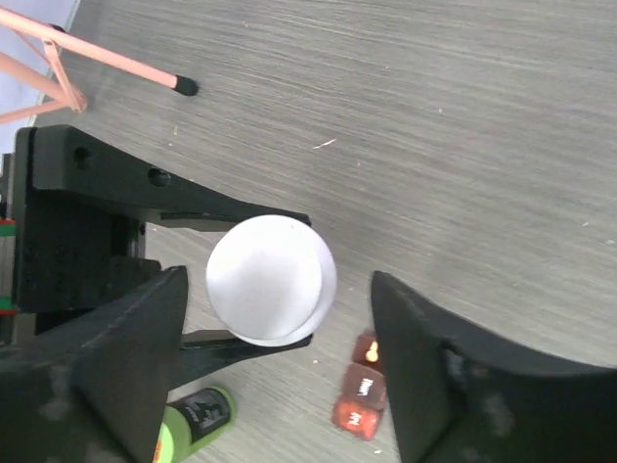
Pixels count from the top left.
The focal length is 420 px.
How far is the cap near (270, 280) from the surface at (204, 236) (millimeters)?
~342 mm
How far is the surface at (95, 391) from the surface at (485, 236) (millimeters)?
~358 mm
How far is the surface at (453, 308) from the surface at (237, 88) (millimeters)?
~323 mm
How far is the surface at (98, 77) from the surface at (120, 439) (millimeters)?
~578 mm
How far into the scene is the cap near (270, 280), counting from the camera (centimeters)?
~13.7 cm
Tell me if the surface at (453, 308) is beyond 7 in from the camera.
Yes
